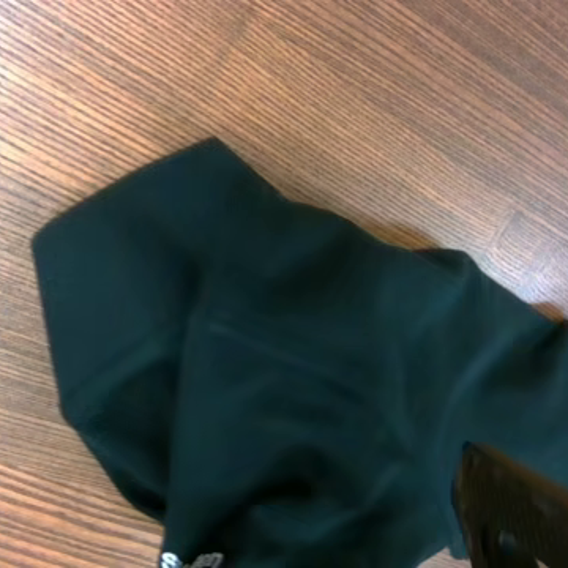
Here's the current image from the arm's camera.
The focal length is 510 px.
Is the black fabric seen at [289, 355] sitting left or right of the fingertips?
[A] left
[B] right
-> [B]
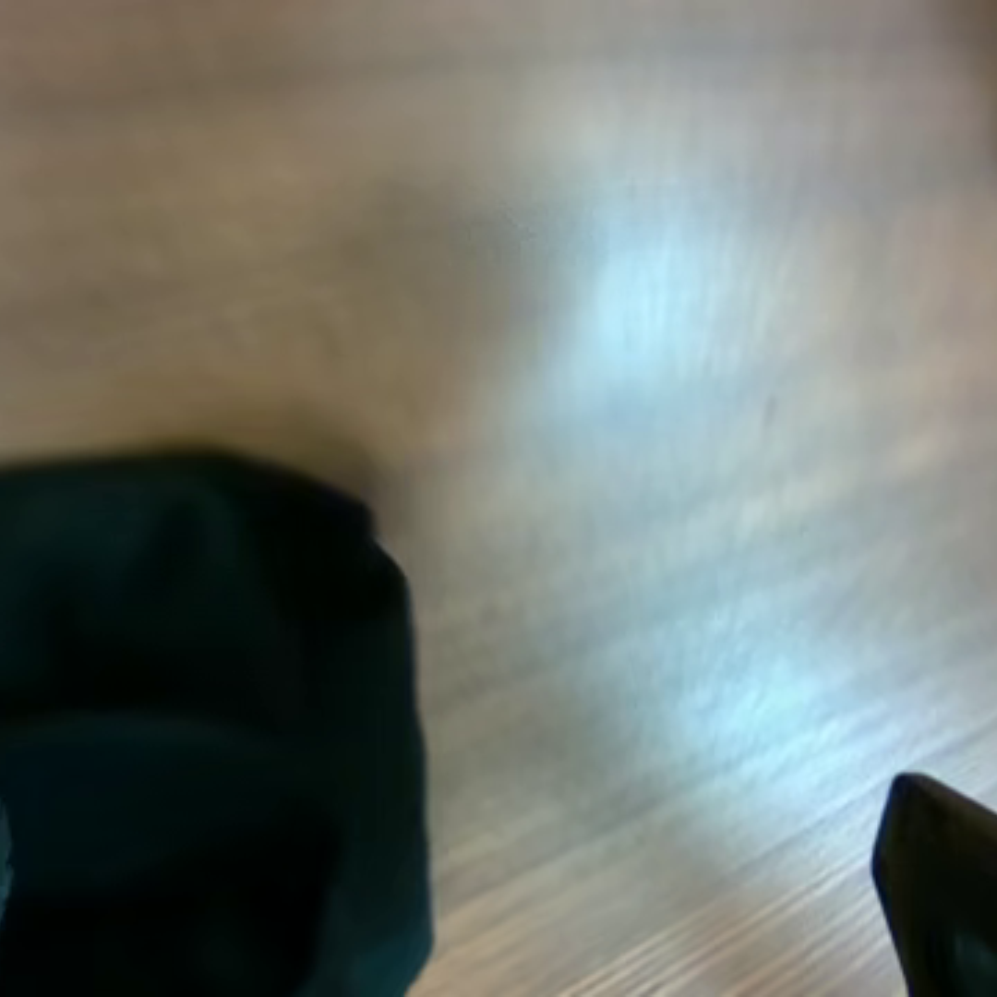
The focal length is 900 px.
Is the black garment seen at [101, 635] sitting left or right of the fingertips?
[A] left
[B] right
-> [A]
